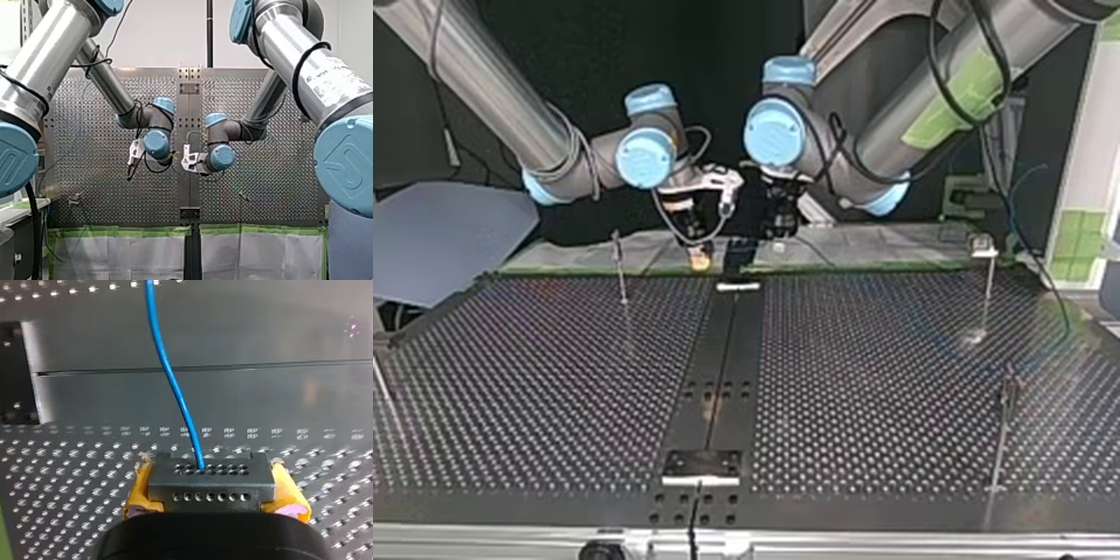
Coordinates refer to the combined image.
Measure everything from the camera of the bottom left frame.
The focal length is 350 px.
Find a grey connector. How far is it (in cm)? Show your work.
Pixel: (211, 482)
Endpoints: (148, 482), (273, 482)
Size in the image = 273 - 148 = 125 px
Real size ~ 4.2 cm
Depth = focal length * real size / size in the image = 350 * 4.2 / 125 = 11.8 cm
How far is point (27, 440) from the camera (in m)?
0.36
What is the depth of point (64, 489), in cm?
37.1
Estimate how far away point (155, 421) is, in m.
0.32
